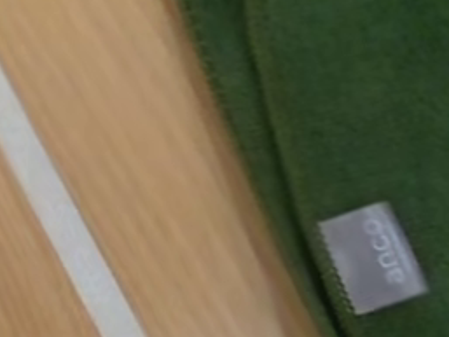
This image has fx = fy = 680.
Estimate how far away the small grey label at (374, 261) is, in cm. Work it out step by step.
Real span ~ 3.2 cm
Opposite edges: (352, 209), (393, 304)
Span in the image = sqrt((393 - 352)**2 + (304 - 209)**2) = 103 px
Depth = focal length * real span / span in the image = 680 * 3.2 / 103 = 21.1 cm
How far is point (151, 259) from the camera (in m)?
0.217
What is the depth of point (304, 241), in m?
0.217
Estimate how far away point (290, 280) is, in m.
0.219
